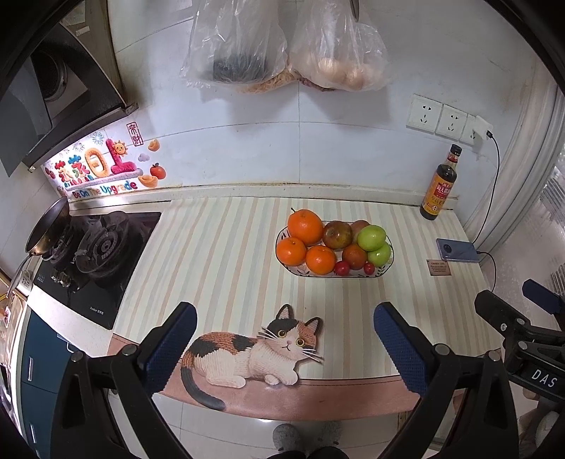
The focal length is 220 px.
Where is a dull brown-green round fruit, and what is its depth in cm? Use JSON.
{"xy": [338, 234], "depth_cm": 44.1}
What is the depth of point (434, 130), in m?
0.409
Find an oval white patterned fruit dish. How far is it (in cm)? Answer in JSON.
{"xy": [380, 271], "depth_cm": 44.8}
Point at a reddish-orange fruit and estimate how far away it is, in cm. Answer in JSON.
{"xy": [354, 256], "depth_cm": 43.6}
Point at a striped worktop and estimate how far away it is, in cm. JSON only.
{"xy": [226, 268], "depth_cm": 49.4}
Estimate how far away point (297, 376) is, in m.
0.341
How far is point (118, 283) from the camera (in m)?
0.466
